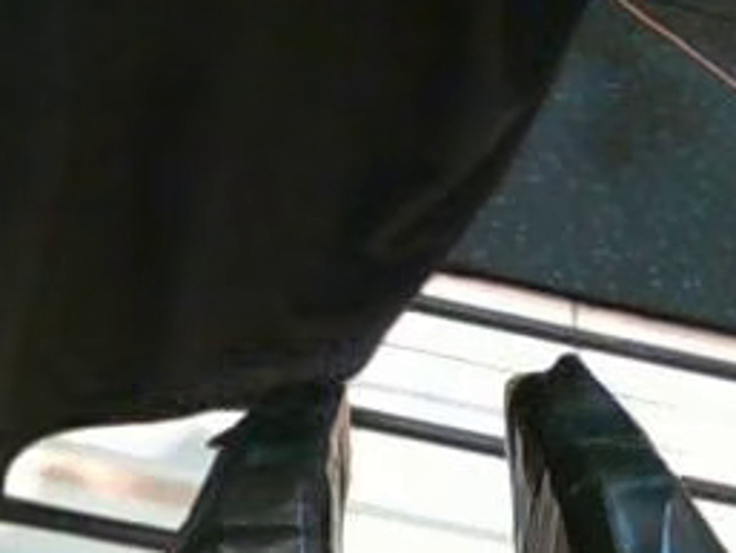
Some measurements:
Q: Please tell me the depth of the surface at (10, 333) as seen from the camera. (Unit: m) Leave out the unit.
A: 0.456
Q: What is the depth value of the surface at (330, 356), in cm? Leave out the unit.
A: 58.6
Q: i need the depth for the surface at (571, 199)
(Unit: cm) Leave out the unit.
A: 104.1
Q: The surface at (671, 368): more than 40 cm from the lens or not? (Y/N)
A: Y
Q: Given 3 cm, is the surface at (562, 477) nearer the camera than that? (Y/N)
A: N
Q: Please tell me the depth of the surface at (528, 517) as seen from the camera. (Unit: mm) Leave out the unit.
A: 92
